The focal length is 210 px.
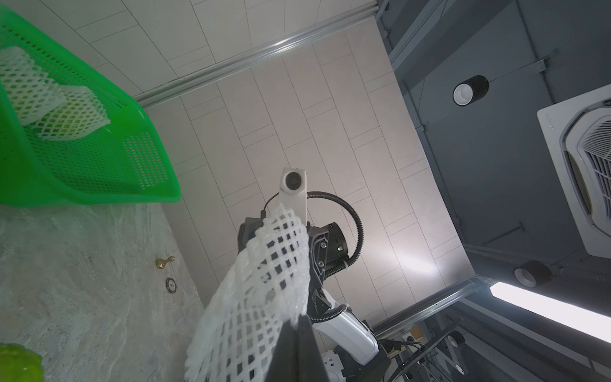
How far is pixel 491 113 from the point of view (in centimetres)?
196.0

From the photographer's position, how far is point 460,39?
1964 millimetres

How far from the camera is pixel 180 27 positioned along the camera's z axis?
0.529m

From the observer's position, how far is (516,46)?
5.320ft

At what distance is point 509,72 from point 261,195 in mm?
2290

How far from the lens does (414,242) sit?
2.505 feet

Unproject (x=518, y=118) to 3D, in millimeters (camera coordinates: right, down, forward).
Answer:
(1851, -644, 1781)

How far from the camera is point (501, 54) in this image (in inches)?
68.19

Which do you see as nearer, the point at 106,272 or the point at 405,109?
the point at 106,272

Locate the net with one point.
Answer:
(258, 298)

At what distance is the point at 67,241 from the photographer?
0.330 m

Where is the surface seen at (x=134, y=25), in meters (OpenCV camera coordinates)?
(-0.366, -0.372, 0.482)

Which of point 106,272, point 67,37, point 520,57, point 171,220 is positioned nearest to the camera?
point 106,272

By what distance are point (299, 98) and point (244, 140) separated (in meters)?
0.233

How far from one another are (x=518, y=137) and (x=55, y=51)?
2744 mm

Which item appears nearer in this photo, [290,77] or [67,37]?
[67,37]

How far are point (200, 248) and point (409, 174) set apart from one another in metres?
0.761

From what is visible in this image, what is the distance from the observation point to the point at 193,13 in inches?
20.05
